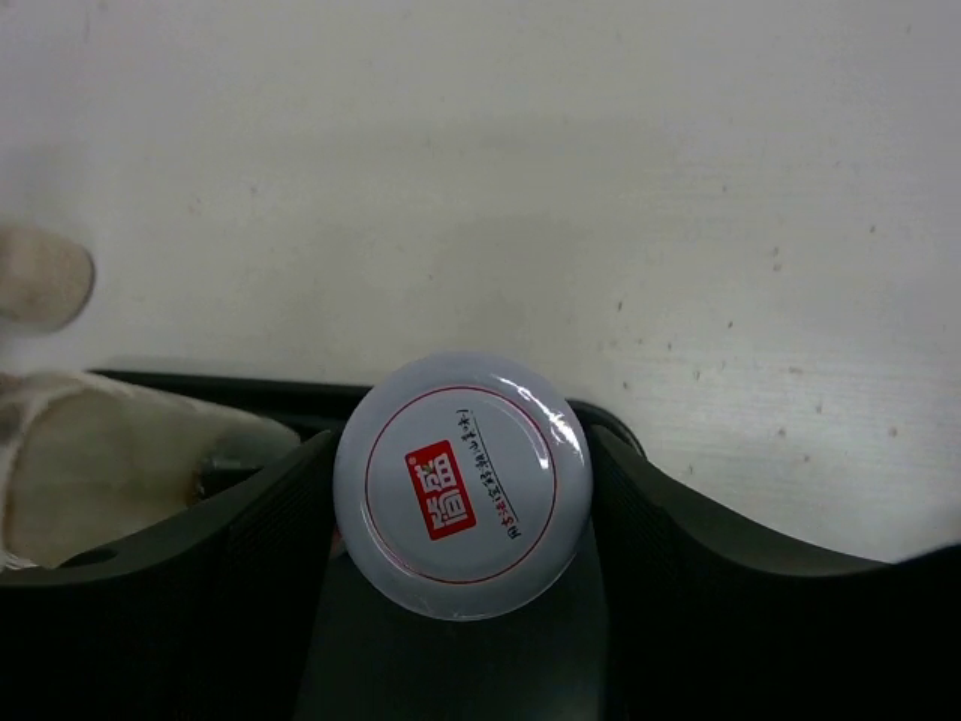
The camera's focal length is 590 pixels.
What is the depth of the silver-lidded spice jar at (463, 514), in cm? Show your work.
Actual size ~ 6.0 cm
Endpoints: (463, 353), (463, 619)
Size in pixels = 619 - 353 = 266 px
Distance = focal length * actual size / size in pixels = 590 * 6.0 / 266 = 13.3 cm
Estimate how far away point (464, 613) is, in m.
0.132
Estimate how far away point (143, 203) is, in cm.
38.4
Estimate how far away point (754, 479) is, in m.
0.266
